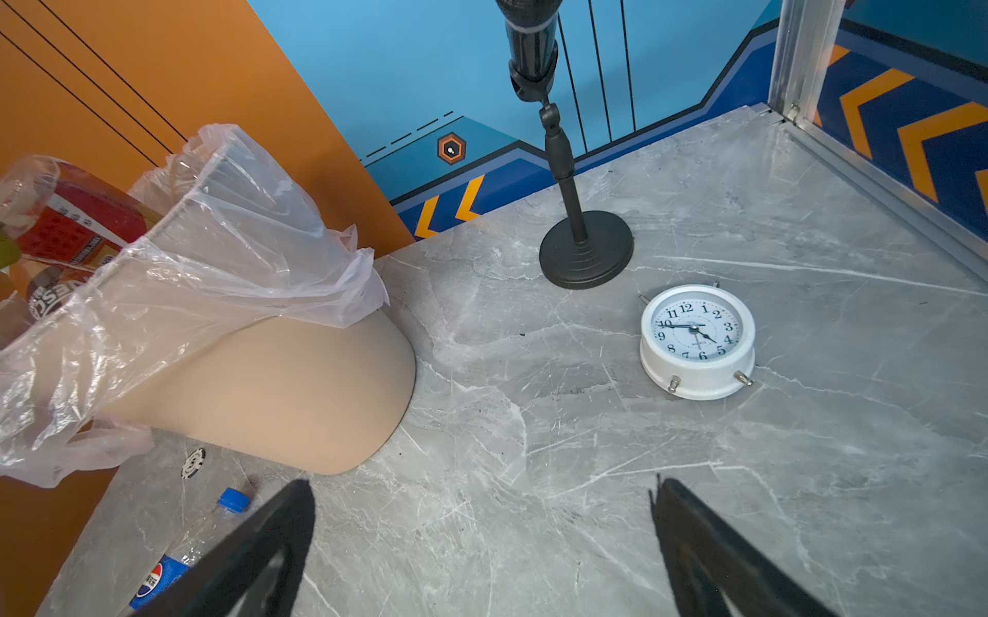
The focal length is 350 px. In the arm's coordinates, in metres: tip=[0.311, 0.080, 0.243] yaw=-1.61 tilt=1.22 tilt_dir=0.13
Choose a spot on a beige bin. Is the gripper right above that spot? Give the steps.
Beige bin: at (296, 393)
Spot straight below the gripper: (610, 574)
Error right in the image ≈ -0.216 m
Error up in the image ≈ 0.118 m
Image right, in the arm's axes = (cos(yaw), sin(yaw)) = (cos(-1.61), sin(-1.61)) = (-0.039, -0.999)
Image up, in the arm's axes = (-sin(yaw), cos(yaw)) = (0.999, -0.039)
Move = error right * image right + error up * image up = -0.216 * (-0.039, -0.999) + 0.118 * (0.999, -0.039) = (0.126, 0.211) m
New position = tip + move = (0.311, 0.080) + (0.126, 0.211) = (0.437, 0.291) m
Distance to move = sqrt(0.126^2 + 0.211^2) = 0.246 m
Lined up (within 0.02 m)? 0.246 >= 0.02, so no
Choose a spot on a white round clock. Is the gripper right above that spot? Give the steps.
White round clock: at (698, 324)
Spot straight below the gripper: (610, 574)
Error right in the image ≈ 0.115 m
Error up in the image ≈ 0.153 m
Image right, in the arm's axes = (cos(yaw), sin(yaw)) = (cos(-1.61), sin(-1.61)) = (-0.039, -0.999)
Image up, in the arm's axes = (-sin(yaw), cos(yaw)) = (0.999, -0.039)
Move = error right * image right + error up * image up = 0.115 * (-0.039, -0.999) + 0.153 * (0.999, -0.039) = (0.148, -0.121) m
New position = tip + move = (0.311, 0.080) + (0.148, -0.121) = (0.459, -0.041) m
Distance to move = sqrt(0.148^2 + (-0.121)^2) = 0.191 m
Lined up (within 0.02 m)? 0.191 >= 0.02, so no
